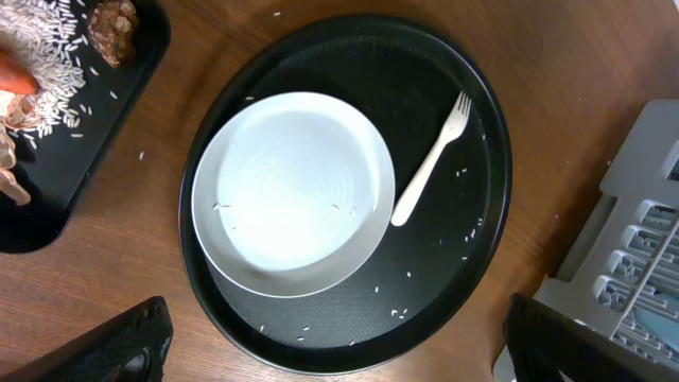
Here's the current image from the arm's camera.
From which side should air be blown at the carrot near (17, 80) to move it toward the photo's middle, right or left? left
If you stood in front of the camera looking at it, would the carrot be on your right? yes
